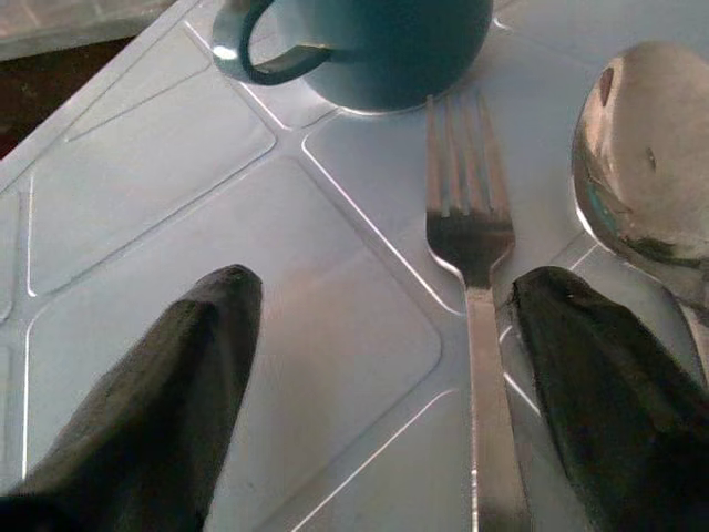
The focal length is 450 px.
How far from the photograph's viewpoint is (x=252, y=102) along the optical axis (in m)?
0.189

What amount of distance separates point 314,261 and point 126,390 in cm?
7.2

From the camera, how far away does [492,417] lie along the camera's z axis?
8.9cm

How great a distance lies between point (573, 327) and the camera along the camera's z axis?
7.5 centimetres

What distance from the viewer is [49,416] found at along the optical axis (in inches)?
4.41

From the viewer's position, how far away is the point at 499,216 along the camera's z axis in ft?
0.397

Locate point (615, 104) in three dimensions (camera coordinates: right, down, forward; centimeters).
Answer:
(6.6, -3.9, 11.2)

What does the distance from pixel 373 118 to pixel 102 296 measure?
109 mm

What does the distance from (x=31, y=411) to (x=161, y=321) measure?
7.2 centimetres

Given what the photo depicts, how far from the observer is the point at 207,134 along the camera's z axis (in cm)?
17.9

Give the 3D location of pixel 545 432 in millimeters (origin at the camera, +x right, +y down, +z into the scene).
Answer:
(38, 34, 88)

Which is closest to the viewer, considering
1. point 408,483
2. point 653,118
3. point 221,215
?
point 408,483

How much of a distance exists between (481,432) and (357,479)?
0.027m

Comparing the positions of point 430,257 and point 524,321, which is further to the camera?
point 430,257

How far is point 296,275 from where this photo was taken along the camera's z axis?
0.126 metres

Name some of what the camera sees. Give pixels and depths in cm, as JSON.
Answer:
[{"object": "spoon", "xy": [636, 167], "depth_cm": 10.8}, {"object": "metal fork", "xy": [470, 222], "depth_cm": 12.2}]

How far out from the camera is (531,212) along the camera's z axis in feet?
0.399

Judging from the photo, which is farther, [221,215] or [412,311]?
[221,215]
